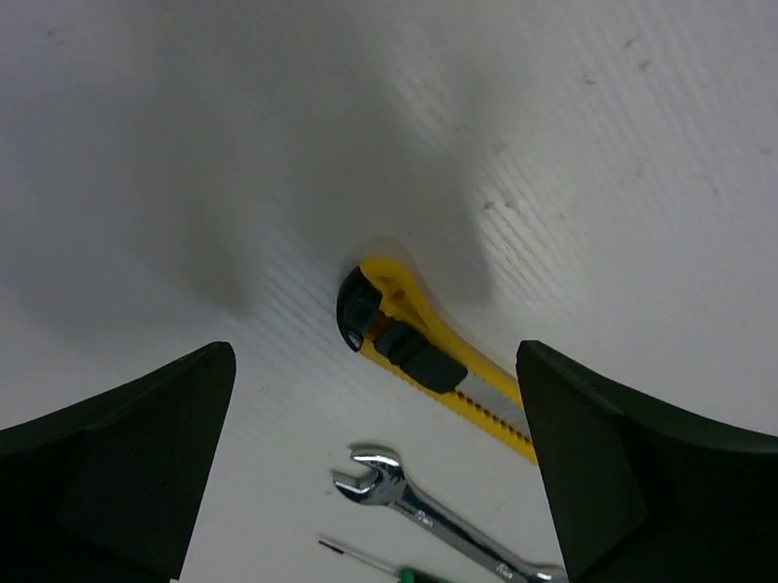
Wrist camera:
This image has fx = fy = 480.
Query: What's the lateral misalignment of the yellow utility knife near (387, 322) relative to the jaws in cm?
Result: Right: 0.4 centimetres.
Query: Along the gripper's pointing direction, would the yellow utility knife lie beyond a 3 centimetres advance?
(A) No
(B) Yes
Result: (A) No
Query: Please say distance from gripper finger tip until the silver wrench.
(A) 8.3 centimetres
(B) 3.1 centimetres
(C) 5.1 centimetres
(D) 13.5 centimetres
Result: (A) 8.3 centimetres
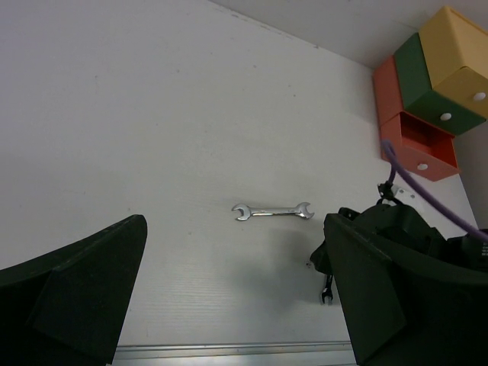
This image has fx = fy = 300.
Query: What's the lateral misalignment of the silver wrench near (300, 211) relative to the jaws?
(A) right: 10.1 centimetres
(B) left: 10.1 centimetres
Result: (A) right: 10.1 centimetres
Query: Along the gripper's pointing direction, would the silver wrench lie beyond a 50 centimetres advance?
(A) No
(B) Yes
Result: (A) No
